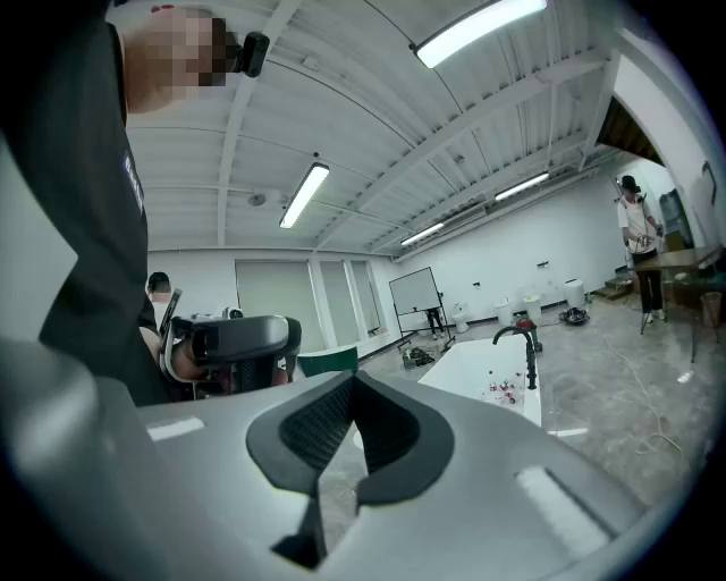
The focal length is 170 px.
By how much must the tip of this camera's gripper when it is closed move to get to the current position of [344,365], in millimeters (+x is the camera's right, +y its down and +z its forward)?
(-293, 1464, 2989)

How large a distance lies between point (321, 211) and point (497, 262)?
457.9cm

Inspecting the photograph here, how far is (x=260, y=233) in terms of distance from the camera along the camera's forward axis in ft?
9.66

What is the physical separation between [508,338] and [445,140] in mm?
2282

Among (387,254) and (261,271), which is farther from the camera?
(387,254)

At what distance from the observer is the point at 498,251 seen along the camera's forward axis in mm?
3862

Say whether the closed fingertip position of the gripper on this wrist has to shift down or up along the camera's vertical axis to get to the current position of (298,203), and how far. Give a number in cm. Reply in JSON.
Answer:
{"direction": "up", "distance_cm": 111.0}

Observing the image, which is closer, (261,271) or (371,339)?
(261,271)

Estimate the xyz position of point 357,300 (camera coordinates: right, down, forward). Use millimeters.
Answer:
(-60, 375, 4669)

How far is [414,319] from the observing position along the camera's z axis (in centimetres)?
561.3

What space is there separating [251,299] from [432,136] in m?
3.95

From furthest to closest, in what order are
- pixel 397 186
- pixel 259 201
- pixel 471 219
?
pixel 471 219, pixel 397 186, pixel 259 201

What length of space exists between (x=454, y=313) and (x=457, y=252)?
1838mm

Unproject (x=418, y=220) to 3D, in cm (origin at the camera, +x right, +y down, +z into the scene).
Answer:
(139.6, -158.4, 387.7)

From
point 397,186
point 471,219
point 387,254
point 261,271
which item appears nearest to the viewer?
point 397,186

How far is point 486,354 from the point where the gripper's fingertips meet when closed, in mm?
1866

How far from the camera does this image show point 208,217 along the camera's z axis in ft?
6.70

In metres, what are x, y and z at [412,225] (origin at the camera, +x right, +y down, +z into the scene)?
(1.289, -1.509, 4.009)

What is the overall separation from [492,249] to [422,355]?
3.53 m

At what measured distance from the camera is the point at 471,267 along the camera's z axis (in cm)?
446.9

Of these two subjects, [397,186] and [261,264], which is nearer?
[397,186]

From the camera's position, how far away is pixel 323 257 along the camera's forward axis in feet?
14.13

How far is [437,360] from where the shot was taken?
112.46 inches

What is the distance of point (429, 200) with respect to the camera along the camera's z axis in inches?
128.62

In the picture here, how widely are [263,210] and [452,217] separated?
425.1 cm

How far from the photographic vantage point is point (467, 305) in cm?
462.3

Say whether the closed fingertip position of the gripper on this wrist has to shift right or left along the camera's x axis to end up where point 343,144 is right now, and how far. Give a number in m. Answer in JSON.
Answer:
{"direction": "left", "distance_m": 0.188}
